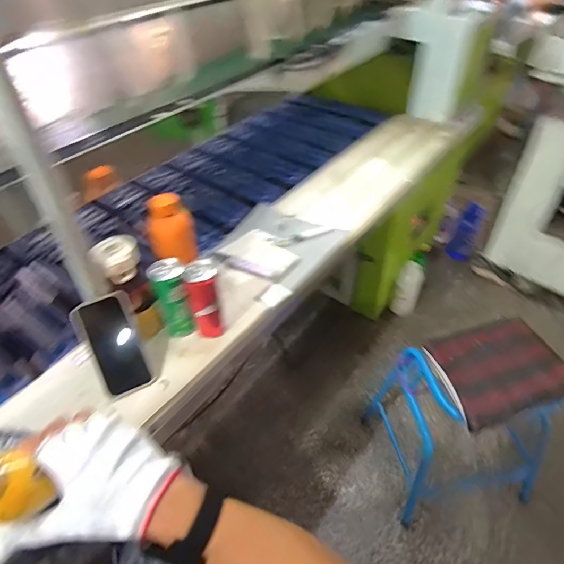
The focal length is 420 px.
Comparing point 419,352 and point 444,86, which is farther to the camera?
point 444,86

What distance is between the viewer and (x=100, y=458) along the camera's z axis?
0.402m

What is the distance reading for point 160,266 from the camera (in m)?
0.720

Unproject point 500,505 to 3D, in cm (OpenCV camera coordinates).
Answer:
(62.5, 64.1, 121.0)

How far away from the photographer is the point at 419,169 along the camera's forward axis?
131.1 cm

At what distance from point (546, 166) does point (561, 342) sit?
26.52 inches

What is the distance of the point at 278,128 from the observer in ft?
5.035

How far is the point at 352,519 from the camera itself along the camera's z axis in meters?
1.225

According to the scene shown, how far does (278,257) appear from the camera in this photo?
95.8 centimetres

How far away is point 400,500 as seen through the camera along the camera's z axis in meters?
1.240

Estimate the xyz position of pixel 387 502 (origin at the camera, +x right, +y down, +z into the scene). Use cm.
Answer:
(31.1, 65.0, 124.5)

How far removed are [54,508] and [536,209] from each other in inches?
71.88

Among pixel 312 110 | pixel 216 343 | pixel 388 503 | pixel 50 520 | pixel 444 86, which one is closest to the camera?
pixel 50 520

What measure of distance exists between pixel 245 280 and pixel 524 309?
1370mm

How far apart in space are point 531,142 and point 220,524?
1686 millimetres

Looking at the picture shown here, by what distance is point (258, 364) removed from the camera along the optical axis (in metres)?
1.574

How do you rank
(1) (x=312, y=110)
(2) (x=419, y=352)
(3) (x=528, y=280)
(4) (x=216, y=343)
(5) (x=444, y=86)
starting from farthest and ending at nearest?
(3) (x=528, y=280), (1) (x=312, y=110), (5) (x=444, y=86), (2) (x=419, y=352), (4) (x=216, y=343)

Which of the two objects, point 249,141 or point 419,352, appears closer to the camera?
point 419,352

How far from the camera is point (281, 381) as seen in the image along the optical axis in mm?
1518

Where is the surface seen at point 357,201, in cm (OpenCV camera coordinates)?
(19.6, -21.0, 109.9)

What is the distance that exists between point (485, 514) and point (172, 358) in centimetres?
103.8

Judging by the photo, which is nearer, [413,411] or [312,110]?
[413,411]

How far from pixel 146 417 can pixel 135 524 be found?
300 mm
